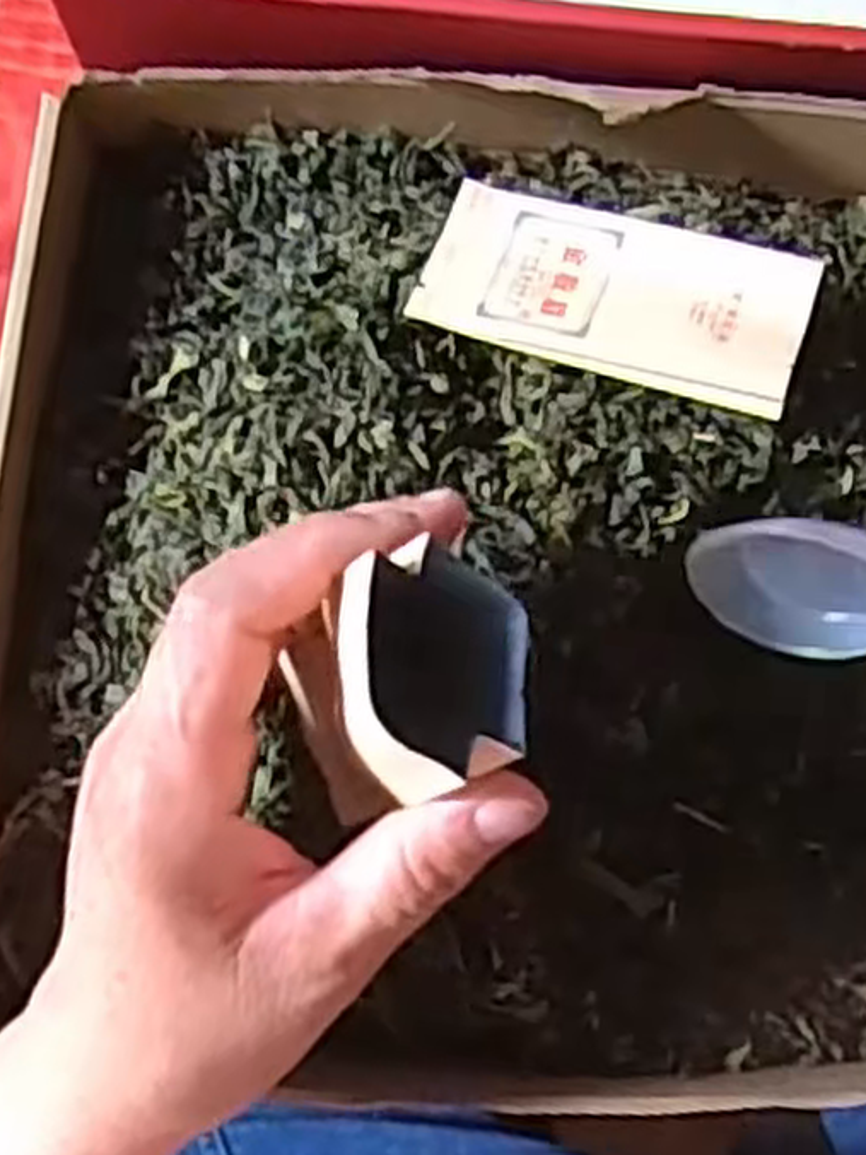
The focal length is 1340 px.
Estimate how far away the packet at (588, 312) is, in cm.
38.6
